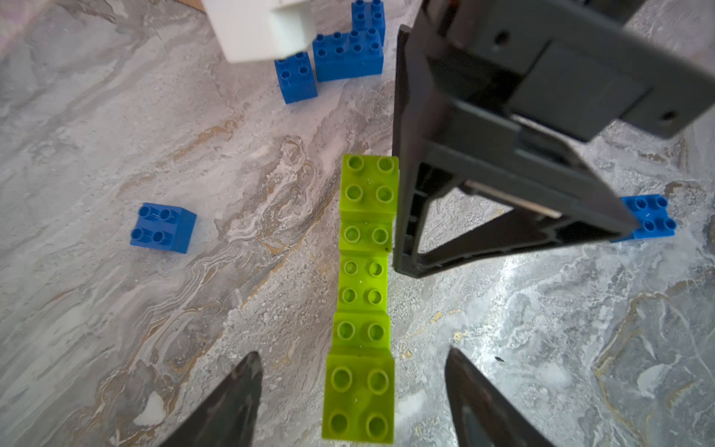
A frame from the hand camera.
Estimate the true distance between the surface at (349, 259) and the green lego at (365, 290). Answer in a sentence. Measured in 3D, the distance from the surface at (349, 259) to the green lego at (365, 290) is 1.9cm.
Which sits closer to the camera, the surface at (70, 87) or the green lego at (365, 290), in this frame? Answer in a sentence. In the comparison between the surface at (70, 87) and the green lego at (365, 290), the closer to the camera is the green lego at (365, 290).
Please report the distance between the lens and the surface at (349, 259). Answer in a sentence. The z-distance from the camera to the surface at (349, 259) is 14.7cm.
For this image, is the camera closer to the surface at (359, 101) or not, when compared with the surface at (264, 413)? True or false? False
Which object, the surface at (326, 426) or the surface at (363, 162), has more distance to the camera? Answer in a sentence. Comparing the surface at (363, 162) and the surface at (326, 426), the more distant object is the surface at (363, 162).
